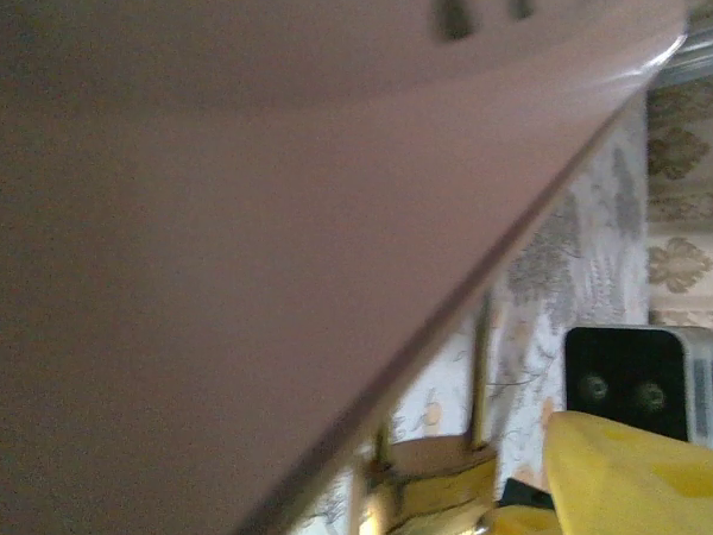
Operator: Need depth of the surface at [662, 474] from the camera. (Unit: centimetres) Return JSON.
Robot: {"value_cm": 7.0}
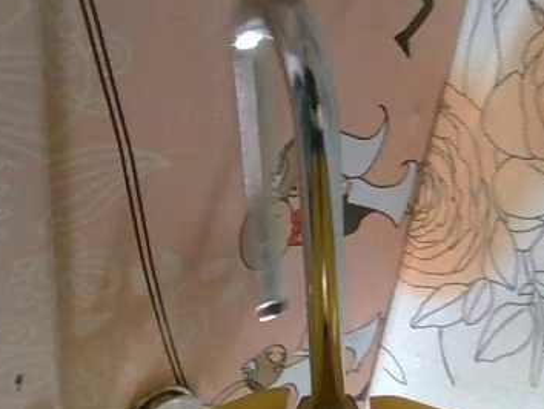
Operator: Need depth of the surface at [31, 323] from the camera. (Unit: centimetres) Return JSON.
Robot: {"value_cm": 8.0}
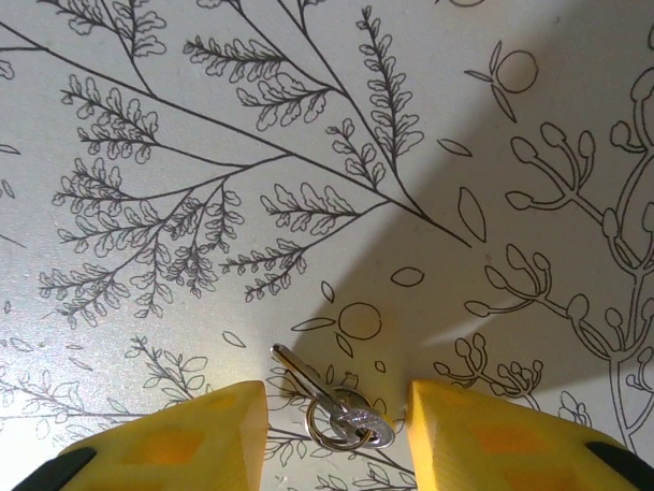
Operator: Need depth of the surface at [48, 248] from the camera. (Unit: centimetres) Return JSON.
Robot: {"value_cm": 8.8}
